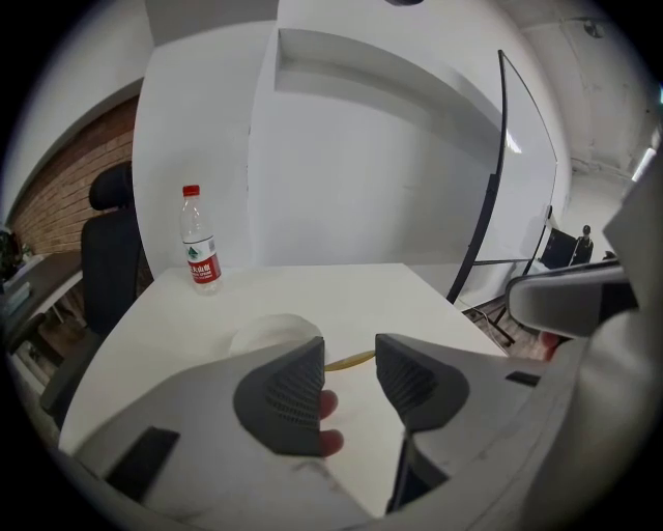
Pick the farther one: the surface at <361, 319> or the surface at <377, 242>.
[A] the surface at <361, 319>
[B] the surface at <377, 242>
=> [B]
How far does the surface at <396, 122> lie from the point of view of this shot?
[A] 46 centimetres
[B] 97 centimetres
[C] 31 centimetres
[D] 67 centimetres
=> [A]
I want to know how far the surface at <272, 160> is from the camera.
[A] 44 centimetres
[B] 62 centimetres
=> [A]
